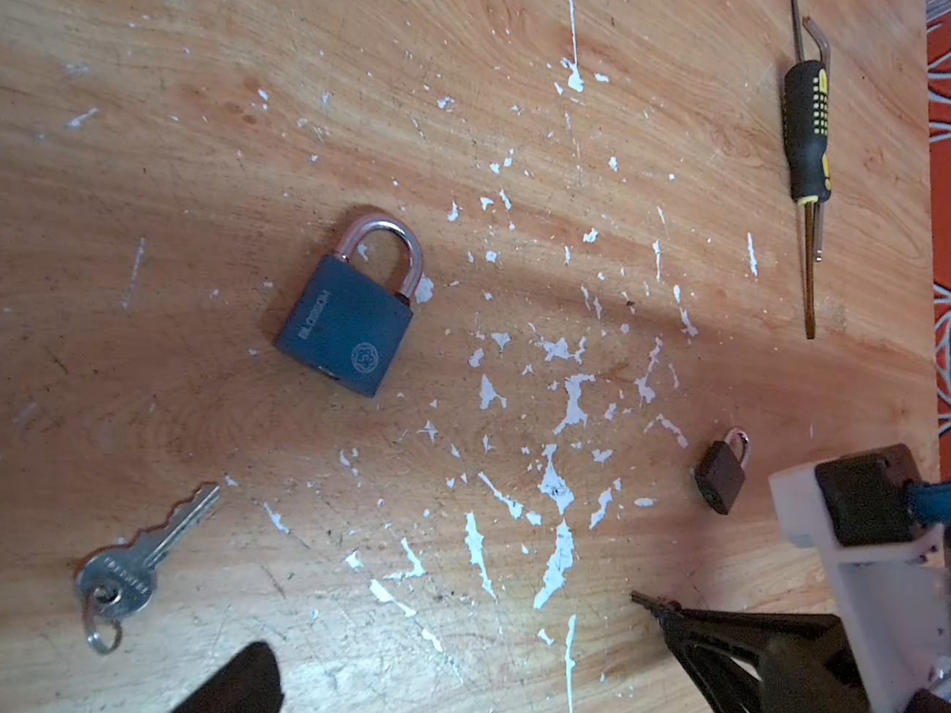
(1) Scanning this image right to left, as in Arabic, would you reach the brown padlock near 723,471 before or after the centre?
A. before
B. after
Solution: A.
(2) When the wrist drifts left in the image from above the brown padlock near 723,471, is it going toward or away from the larger blue-grey padlock near 344,327?
A. away from
B. toward
Solution: B.
(3) Which of the larger blue-grey padlock near 344,327 or the brown padlock near 723,471 would a wiper moving upward from the image's bottom border reach sooner?
A. the brown padlock
B. the larger blue-grey padlock
Solution: A.
(4) Suppose the gripper picks items starting from the bottom of the frame and working up. Which of the brown padlock near 723,471 or the larger blue-grey padlock near 344,327 does it pick second?
A. the larger blue-grey padlock
B. the brown padlock
Solution: A.
